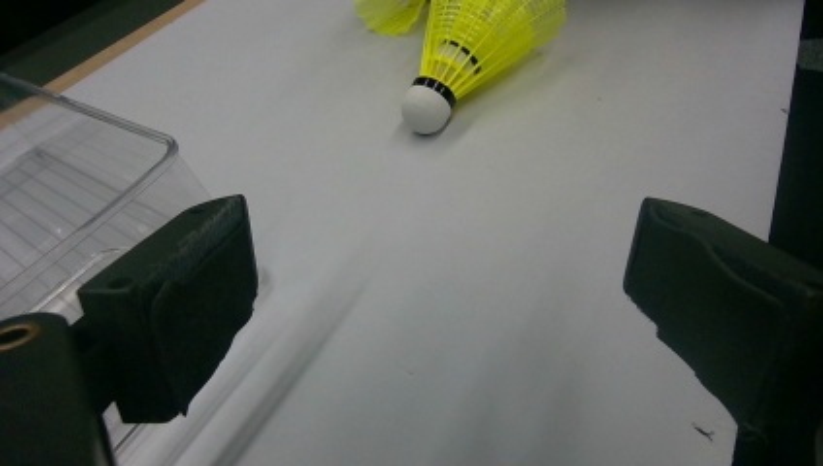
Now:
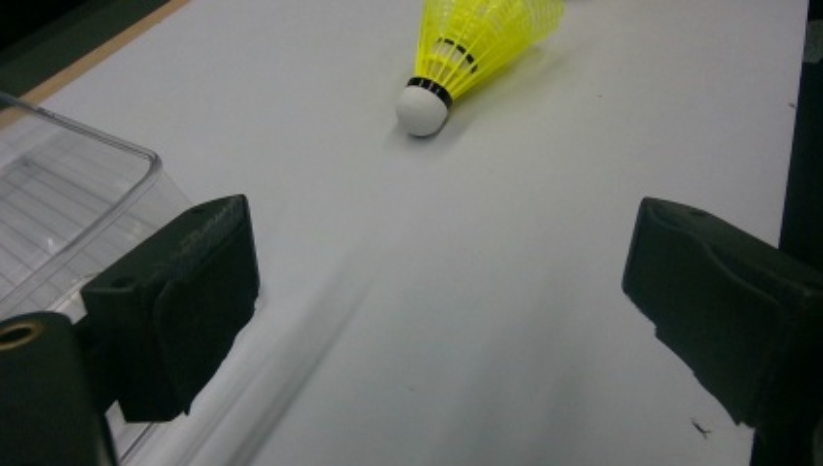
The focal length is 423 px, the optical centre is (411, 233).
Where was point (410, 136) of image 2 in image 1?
[415, 134]
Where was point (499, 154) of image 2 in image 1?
[500, 153]
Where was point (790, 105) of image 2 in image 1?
[783, 110]
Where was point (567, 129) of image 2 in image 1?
[567, 130]
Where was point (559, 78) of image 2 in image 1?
[561, 82]
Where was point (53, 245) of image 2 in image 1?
[62, 233]
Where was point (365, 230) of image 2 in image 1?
[368, 222]
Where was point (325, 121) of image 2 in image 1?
[331, 118]
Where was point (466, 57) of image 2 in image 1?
[470, 58]
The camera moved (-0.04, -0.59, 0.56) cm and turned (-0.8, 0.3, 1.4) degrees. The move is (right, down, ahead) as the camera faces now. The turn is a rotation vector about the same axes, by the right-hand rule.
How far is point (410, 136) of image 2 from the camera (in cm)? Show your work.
Same point in image 1: (415, 134)
Lens distortion: small
Without the rotation = (415, 134) rotated by (0.8, -0.3, -1.4) degrees = (410, 128)
Disparity in y = 128 - 136 = -8 px, too small to triangulate
Depth ≈ 23.5 cm
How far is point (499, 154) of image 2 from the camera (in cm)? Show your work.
Same point in image 1: (500, 153)
Lens distortion: small
Without the rotation = (500, 153) rotated by (0.8, -0.3, -1.4) degrees = (496, 145)
Disparity in y = 145 - 154 = -9 px, too small to triangulate
Depth ≈ 21.3 cm
